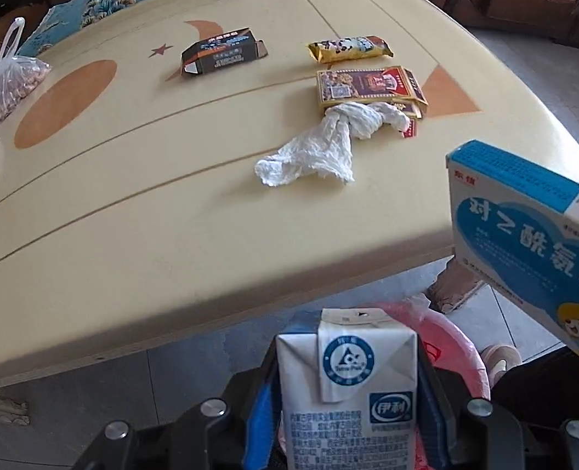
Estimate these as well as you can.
Please report the distance between the lens and the crumpled white tissue seen at (327, 147). Use mm. -> 265 mm
In terms of depth, which comes first from the camera: the black open-ended carton seen at (223, 55) or the red-and-gold flat box seen at (368, 86)? -> The red-and-gold flat box
The shiny snack-bar wrapper seen at (349, 49) farther than the smooth cream table seen at (130, 218) by, in mm? -> 57 mm
how much deeper in the frame is the point at (199, 57) than the small milk carton seen at (349, 426)
Use mm. -> 265 mm
distance from the red-and-gold flat box seen at (368, 86) to the black open-ended carton seen at (223, 55), in mm? -> 180 mm
At what distance from the camera does the point at (297, 277) appear, in mm? -> 238 mm
Is the point at (373, 9) located more distant from the camera compared to the point at (493, 101)? -> Yep
